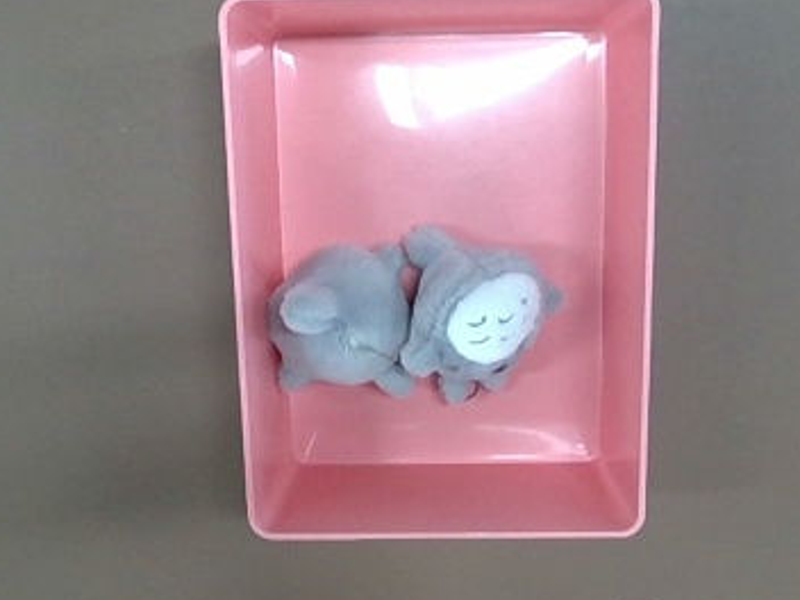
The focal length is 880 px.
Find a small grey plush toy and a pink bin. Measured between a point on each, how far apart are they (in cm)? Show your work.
Small grey plush toy: at (482, 303), depth ~ 53.6 cm
Pink bin: at (487, 112), depth ~ 58.3 cm
Difference across the image ~ 12.7 cm
Depth difference = 58.3 - 53.6 = 4.7 cm
Distance = sqrt(difference across the image**2 + depth difference**2) = sqrt(12.7**2 + 4.7**2) = 13.5 cm
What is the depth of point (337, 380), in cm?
57.5
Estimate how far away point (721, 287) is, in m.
0.599
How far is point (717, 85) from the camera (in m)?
0.573
